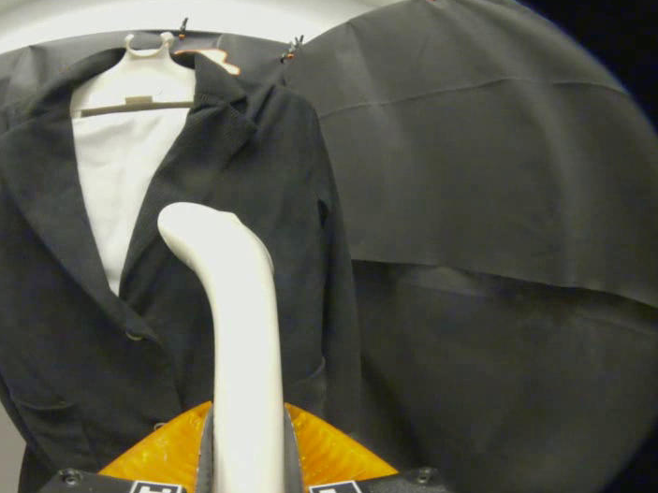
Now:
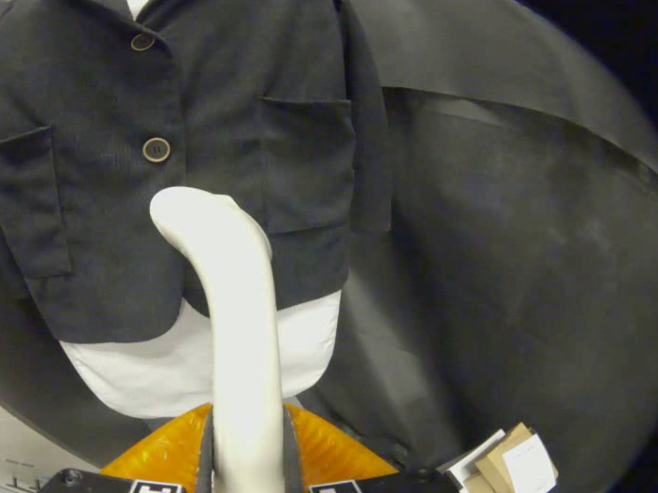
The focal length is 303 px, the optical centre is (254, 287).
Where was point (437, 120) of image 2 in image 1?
[416, 292]
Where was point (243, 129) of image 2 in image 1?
hidden
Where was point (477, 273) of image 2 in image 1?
[448, 420]
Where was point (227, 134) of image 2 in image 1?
hidden
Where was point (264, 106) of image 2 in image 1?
hidden
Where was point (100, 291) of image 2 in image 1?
hidden
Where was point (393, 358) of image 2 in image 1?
hidden
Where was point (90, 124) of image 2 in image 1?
[106, 401]
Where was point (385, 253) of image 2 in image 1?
[366, 401]
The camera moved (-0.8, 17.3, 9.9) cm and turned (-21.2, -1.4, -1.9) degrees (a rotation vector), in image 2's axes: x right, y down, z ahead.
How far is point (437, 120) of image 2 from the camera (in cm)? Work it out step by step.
Same point in image 1: (416, 292)
Lens distortion: too large to triangulate
Depth ≈ 37.7 cm
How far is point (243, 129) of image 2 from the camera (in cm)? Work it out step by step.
Same point in image 1: hidden, so can't triangulate
Depth ≈ 22.1 cm
